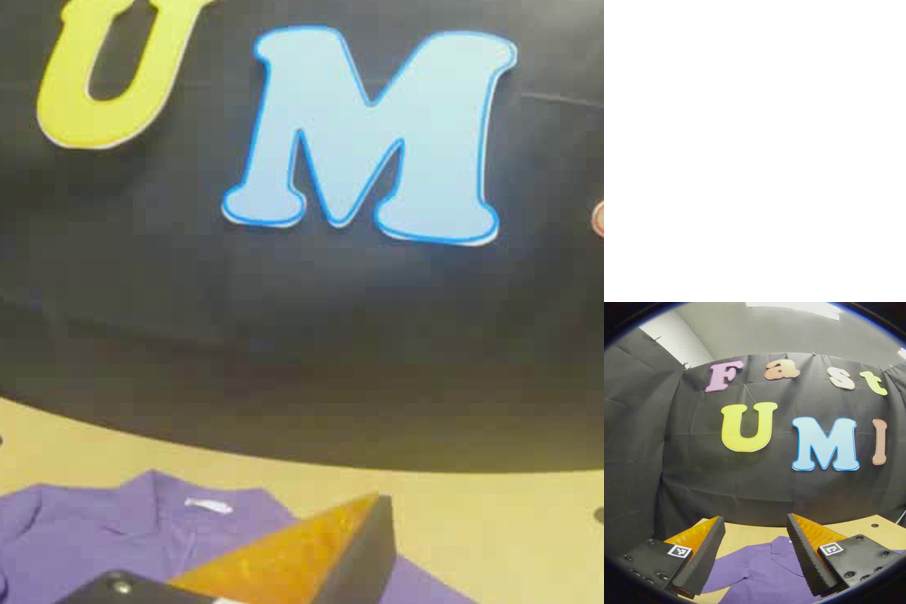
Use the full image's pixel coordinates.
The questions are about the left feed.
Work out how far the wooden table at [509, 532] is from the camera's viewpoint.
50.1 cm

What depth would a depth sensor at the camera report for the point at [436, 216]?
59.3 cm

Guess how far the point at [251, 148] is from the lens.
64.8 cm

